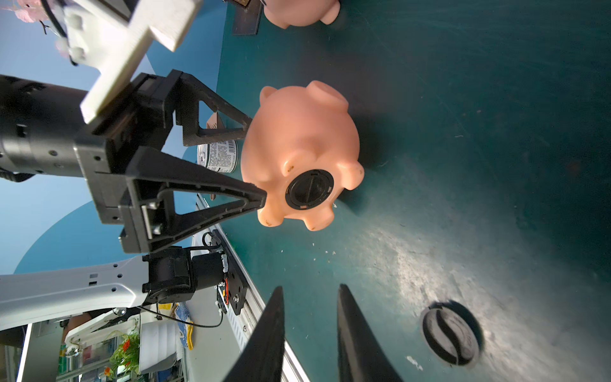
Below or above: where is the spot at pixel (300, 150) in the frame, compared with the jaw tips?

above

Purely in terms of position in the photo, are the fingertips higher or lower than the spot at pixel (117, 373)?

higher

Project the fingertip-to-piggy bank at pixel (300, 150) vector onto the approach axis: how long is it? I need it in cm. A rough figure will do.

9 cm

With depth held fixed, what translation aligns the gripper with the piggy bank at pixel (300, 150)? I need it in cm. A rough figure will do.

1 cm left, then 4 cm up

